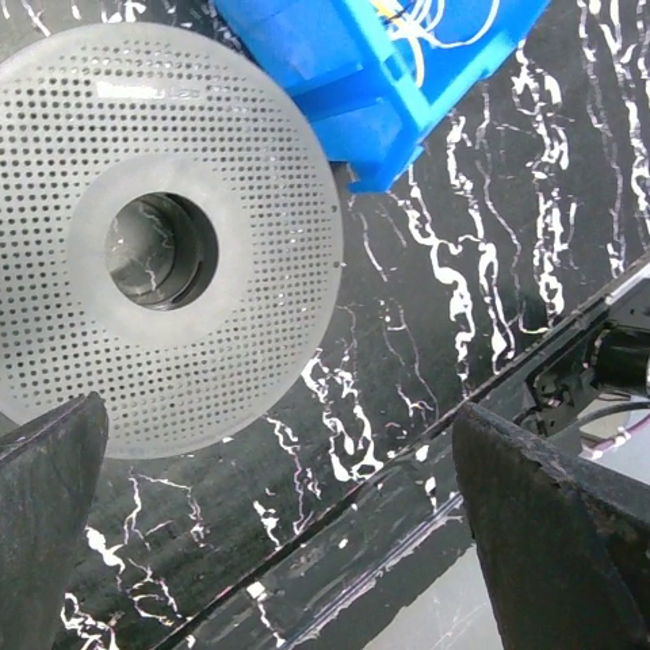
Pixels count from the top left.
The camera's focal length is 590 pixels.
Q1. Which half of a mirrored copy of this photo contains the grey spool at (164, 310), left or right? Answer in JSON.
A1. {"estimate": "right"}

Q2. If the arm reached for the image centre instead of the grey spool at (164, 310), which way would it need to shift to reach the grey spool at (164, 310), right or left? Answer in JSON.
A2. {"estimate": "left"}

